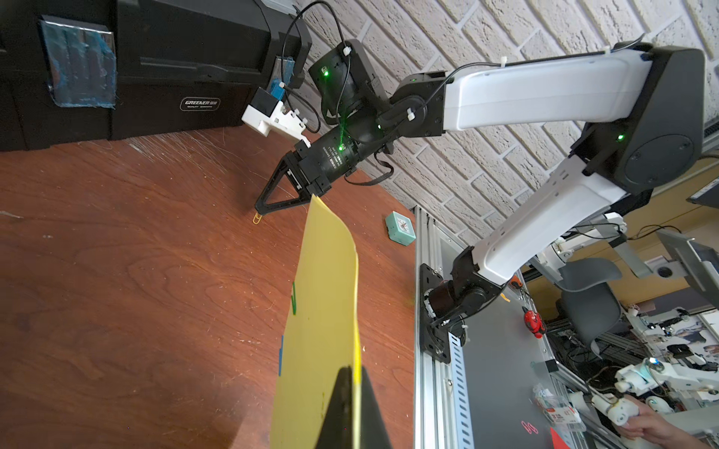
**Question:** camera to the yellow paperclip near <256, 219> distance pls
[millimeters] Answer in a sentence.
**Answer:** Seen from the camera, the yellow paperclip near <256, 219> lies at a depth of 377 millimeters.

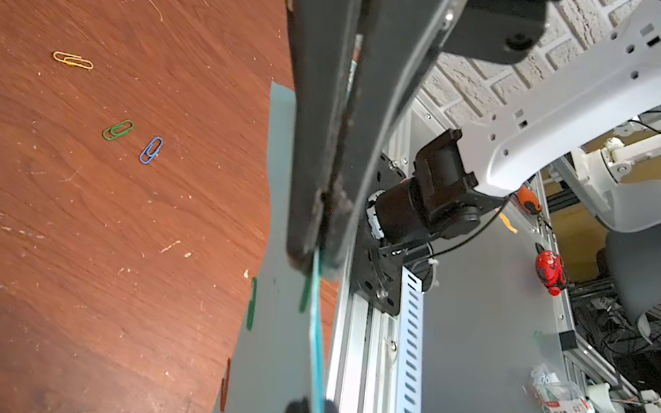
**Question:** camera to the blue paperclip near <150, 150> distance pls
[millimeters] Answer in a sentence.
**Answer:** Seen from the camera, the blue paperclip near <150, 150> lies at a depth of 355 millimeters.

